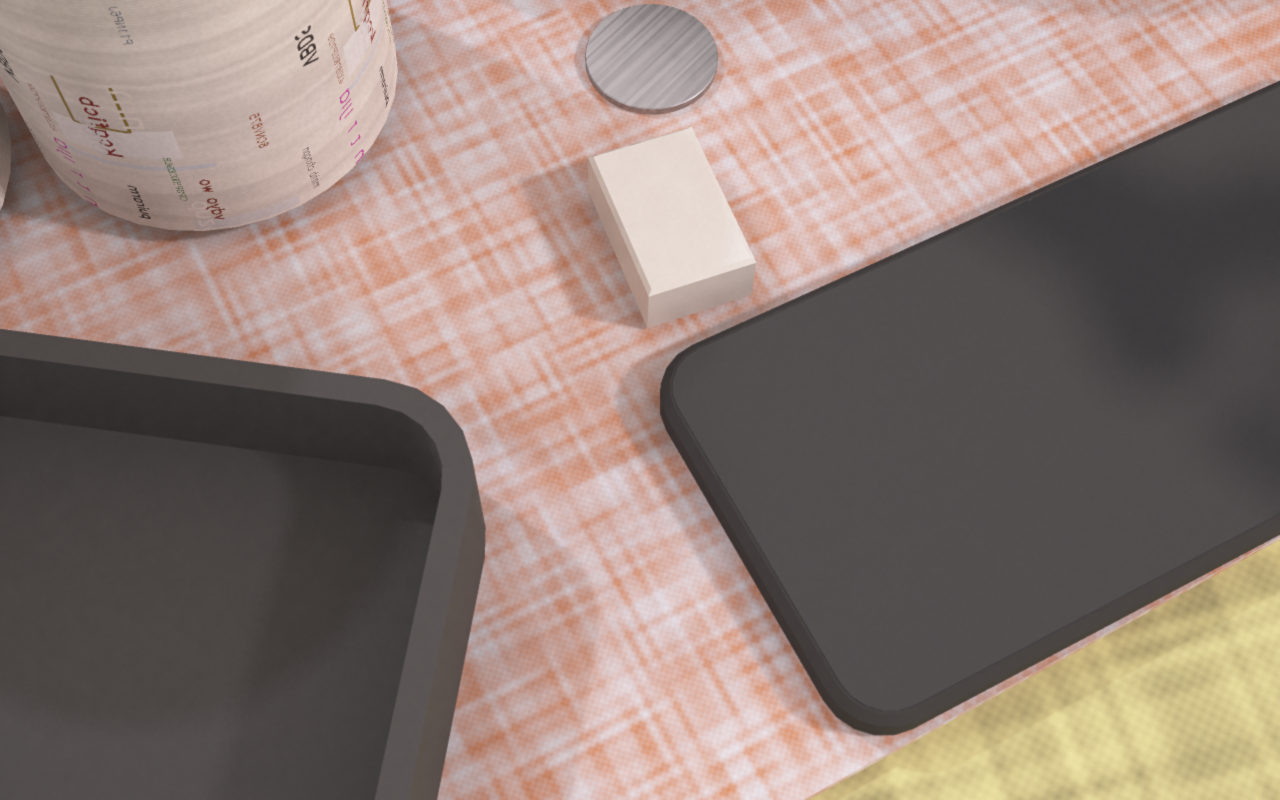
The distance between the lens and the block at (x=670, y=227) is 267 millimeters.
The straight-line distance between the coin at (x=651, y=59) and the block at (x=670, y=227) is 46 millimeters.
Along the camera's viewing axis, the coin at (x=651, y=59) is 296 millimeters out.
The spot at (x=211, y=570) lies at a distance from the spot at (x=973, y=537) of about 120 millimeters.
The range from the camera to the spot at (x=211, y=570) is 248 millimeters.
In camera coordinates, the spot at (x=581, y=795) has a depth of 235 millimeters.
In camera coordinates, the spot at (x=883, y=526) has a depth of 247 millimeters.
